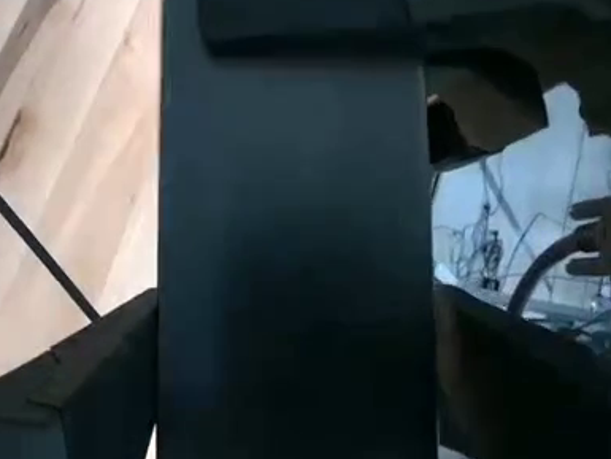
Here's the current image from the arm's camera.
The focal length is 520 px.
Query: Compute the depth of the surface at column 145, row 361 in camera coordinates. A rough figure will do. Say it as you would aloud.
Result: Eight centimetres
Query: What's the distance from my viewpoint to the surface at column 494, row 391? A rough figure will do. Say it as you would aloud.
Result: Nine centimetres
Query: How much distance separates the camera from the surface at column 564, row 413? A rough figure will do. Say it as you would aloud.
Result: Seven centimetres
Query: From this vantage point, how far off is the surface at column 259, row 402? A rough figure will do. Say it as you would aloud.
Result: Nine centimetres
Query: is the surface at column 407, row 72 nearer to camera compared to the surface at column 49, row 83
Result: Yes
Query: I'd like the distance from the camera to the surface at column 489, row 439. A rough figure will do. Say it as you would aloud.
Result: Nine centimetres
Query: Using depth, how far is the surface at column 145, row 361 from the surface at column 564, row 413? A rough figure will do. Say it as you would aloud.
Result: Six centimetres
